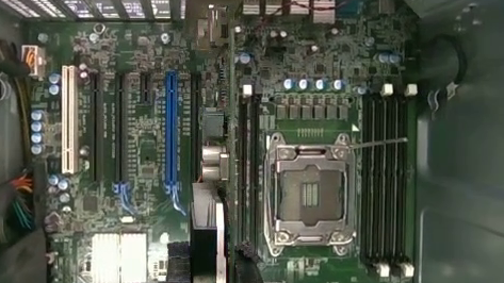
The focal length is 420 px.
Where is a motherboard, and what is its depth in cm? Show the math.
Location: (290, 114)
Endpoints: (33, 154), (413, 154)
Size in pixels = 413 - 33 = 380 px
Real size: about 31.6 cm
Distance = focal length * real size / size in pixels = 420 * 31.6 / 380 = 34.9 cm
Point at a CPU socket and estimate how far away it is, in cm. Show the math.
Location: (309, 180)
Endpoints: (309, 145), (309, 245)
Size in pixels = 245 - 145 = 100 px
Real size: about 8.3 cm
Distance = focal length * real size / size in pixels = 420 * 8.3 / 100 = 34.9 cm
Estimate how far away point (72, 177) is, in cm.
34.3
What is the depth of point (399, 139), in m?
0.346
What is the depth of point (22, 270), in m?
0.285
